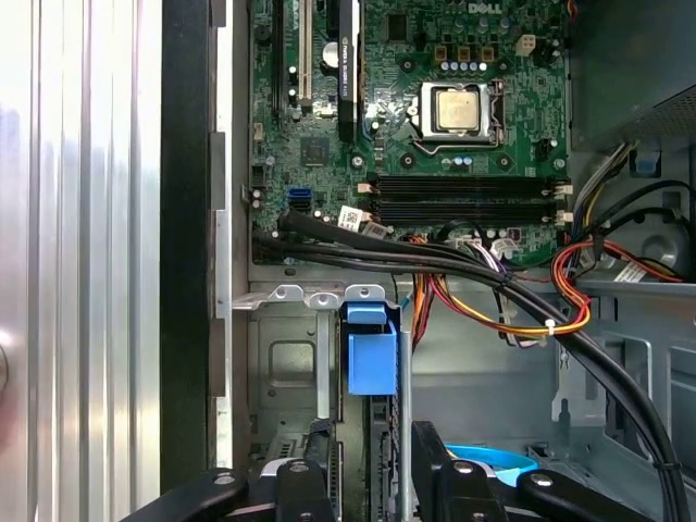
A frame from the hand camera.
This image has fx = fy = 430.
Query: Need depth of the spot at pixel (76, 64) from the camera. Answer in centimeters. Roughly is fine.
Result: It's roughly 34 centimeters from the lens.
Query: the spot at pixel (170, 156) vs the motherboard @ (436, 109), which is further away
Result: The motherboard @ (436, 109) is farther.
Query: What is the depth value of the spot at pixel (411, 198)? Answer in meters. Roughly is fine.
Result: Its depth is about 0.32 meters.
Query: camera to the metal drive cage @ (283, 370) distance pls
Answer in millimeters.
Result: Roughly 336 millimeters from the viewpoint.
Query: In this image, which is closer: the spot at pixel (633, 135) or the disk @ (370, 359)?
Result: The disk @ (370, 359), I think.
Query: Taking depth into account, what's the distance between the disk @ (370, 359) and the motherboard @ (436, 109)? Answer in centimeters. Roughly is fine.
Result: That's roughly 22 centimeters.
